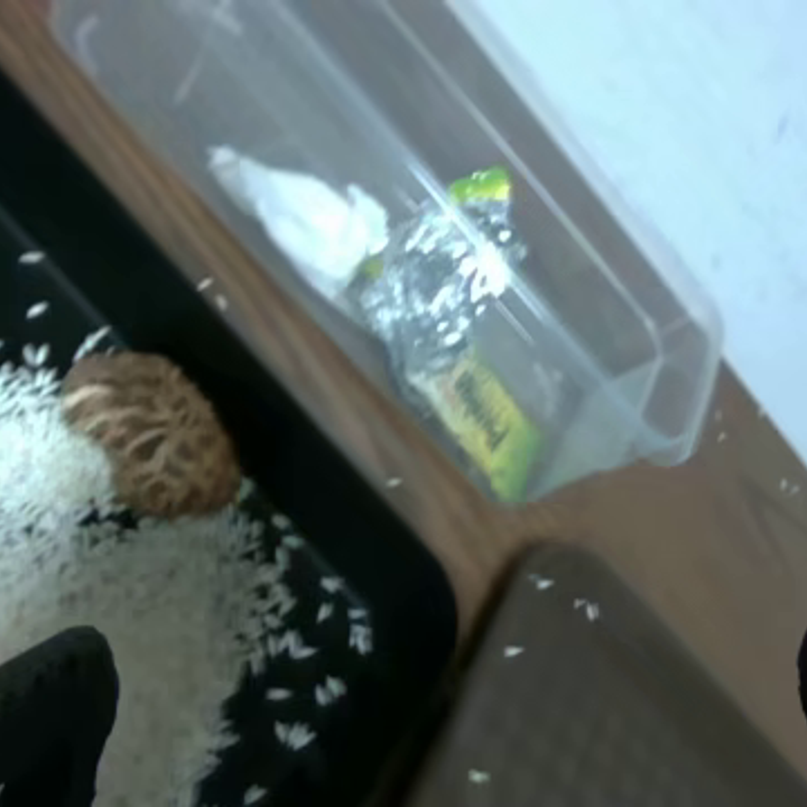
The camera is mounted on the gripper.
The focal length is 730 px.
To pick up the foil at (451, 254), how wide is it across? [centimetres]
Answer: 5.3
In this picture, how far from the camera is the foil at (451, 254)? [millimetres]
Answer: 336
